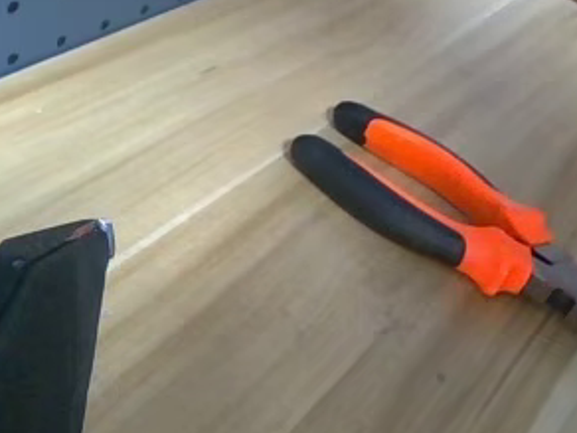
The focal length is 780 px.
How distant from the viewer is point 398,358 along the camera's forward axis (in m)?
0.263

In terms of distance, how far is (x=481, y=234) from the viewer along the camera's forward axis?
28.8cm

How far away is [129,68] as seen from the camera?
0.335 meters

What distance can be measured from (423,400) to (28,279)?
7.66 inches

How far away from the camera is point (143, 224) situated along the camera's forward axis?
0.276m

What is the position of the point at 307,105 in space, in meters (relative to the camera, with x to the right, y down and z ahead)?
(0.008, -0.050, 0.348)

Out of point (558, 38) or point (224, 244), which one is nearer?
point (224, 244)

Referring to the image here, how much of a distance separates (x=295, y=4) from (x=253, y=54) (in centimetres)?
5.7

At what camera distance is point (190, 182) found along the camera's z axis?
0.972 feet

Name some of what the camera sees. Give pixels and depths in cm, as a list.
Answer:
- pliers [455,230]: 28.9 cm

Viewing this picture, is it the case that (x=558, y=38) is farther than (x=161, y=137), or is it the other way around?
(x=558, y=38)

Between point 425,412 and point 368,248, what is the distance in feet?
0.226

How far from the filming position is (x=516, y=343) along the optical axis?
0.924 ft

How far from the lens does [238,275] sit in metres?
0.271

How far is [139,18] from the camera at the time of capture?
1.174 feet

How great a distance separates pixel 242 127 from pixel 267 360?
0.113m

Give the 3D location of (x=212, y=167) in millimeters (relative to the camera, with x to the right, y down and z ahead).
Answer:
(-29, -19, 305)

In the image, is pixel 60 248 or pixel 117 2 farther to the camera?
pixel 117 2
